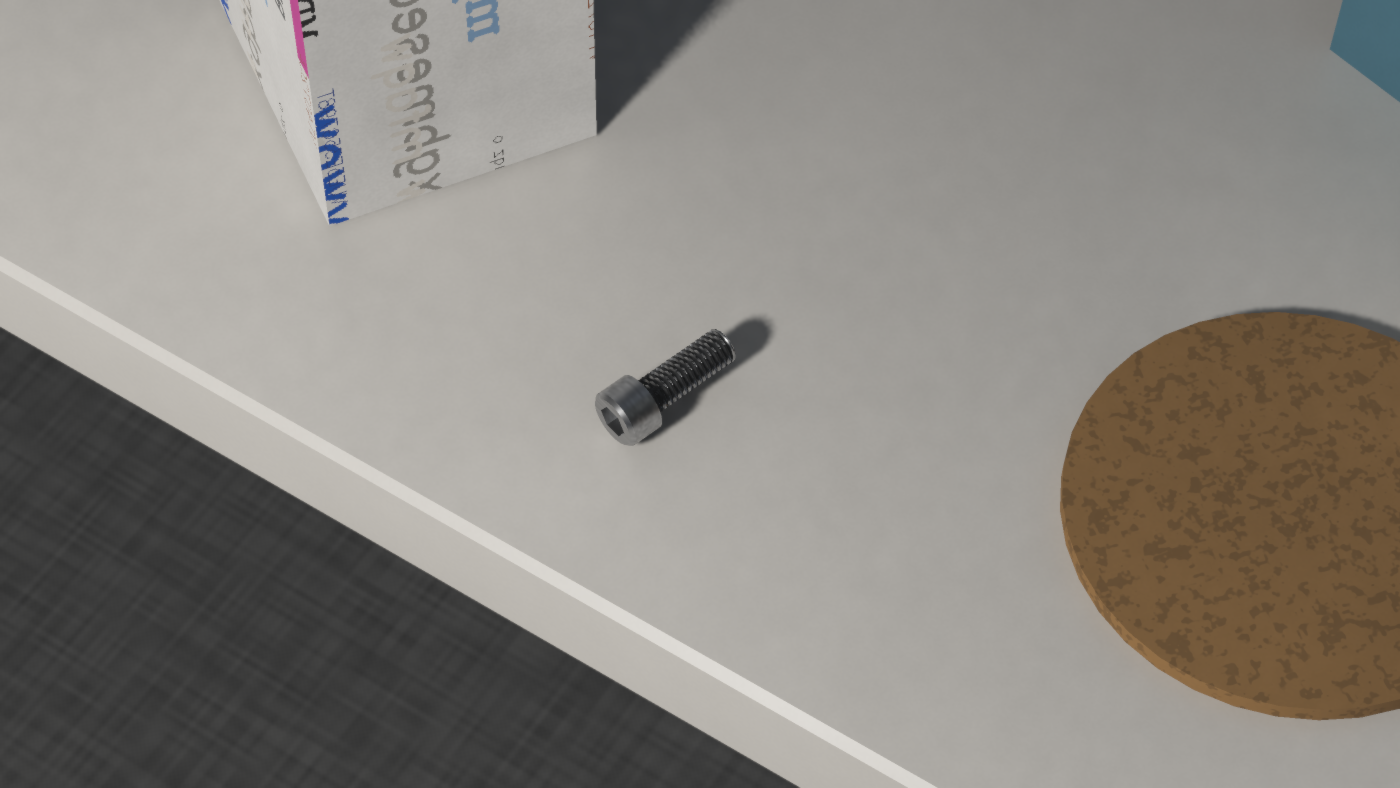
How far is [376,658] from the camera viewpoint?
1607mm

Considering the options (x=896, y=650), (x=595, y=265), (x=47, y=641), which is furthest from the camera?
(x=47, y=641)

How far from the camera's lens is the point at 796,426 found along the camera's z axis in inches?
24.53

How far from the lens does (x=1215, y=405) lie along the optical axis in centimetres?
62.2

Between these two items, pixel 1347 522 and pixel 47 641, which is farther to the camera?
pixel 47 641

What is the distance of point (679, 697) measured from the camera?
608mm

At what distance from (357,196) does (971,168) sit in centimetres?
12.8

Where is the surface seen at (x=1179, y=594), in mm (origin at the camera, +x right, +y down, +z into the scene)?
(91, 38, 597)

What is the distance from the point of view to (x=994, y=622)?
1.962 feet

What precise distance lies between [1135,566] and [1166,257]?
0.078 m

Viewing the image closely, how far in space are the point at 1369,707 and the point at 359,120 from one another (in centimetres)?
22.7

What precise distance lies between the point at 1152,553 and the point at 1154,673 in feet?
0.080

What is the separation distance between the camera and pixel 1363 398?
624 millimetres

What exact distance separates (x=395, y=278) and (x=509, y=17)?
0.197 ft

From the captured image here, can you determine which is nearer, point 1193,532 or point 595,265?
point 1193,532

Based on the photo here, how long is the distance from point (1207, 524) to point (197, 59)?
238mm

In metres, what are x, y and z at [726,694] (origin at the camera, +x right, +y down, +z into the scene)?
(0.005, 0.057, 0.595)

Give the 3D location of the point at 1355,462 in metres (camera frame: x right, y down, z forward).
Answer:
(0.128, 0.013, 0.615)

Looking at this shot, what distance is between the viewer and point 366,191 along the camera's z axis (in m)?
0.646

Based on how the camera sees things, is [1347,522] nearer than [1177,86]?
Yes

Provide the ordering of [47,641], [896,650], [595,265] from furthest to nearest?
[47,641] > [595,265] > [896,650]

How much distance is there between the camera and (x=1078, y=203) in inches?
25.82

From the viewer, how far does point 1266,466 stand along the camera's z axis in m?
0.614
